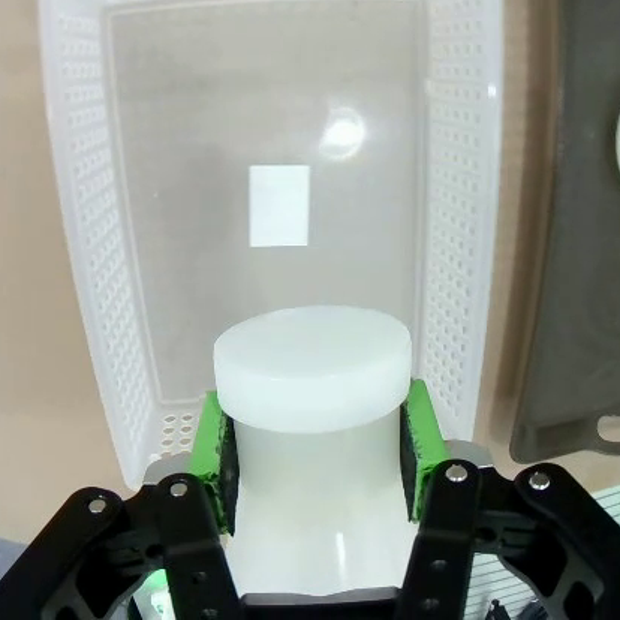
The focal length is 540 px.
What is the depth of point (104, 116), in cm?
28.6
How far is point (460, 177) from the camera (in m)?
0.288
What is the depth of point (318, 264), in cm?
33.8
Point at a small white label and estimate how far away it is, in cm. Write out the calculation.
Pixel: (279, 208)
Opposite edges: (280, 165), (280, 246)
Span in pixels = 246 - 165 = 81 px
Physical span ≈ 4.9 cm
Distance from the camera = focal length · physical span / span in pixels = 540 · 4.9 / 81 = 32.7 cm
